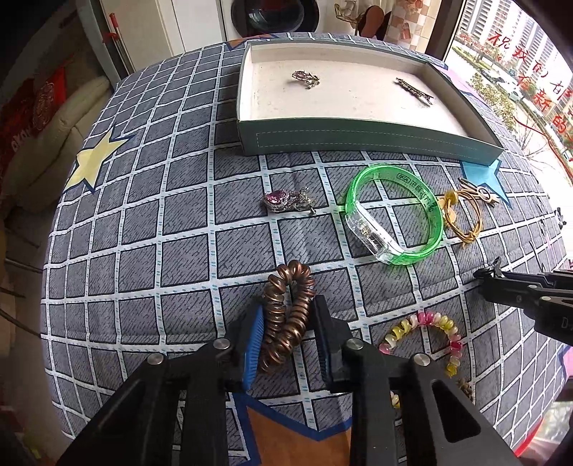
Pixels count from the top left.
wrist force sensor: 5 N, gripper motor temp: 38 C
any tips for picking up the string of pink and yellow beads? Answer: grip gently, don't pull the string
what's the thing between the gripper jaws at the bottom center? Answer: It's a brown coiled hair tie.
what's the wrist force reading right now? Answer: The wrist force sensor reads 5 N.
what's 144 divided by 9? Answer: 16
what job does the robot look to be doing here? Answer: sorting hair accessories and jewelry
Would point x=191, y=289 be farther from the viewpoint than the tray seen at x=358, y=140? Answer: No
